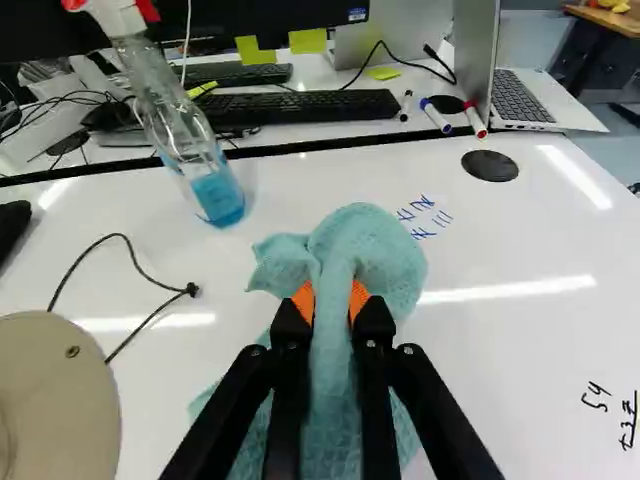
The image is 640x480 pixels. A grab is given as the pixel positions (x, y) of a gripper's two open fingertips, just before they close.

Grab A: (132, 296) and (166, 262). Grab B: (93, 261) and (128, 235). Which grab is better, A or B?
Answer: A

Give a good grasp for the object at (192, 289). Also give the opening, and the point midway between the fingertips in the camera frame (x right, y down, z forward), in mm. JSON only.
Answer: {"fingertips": [[136, 283], [155, 266]], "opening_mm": 27, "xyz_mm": [-223, 31, 290]}

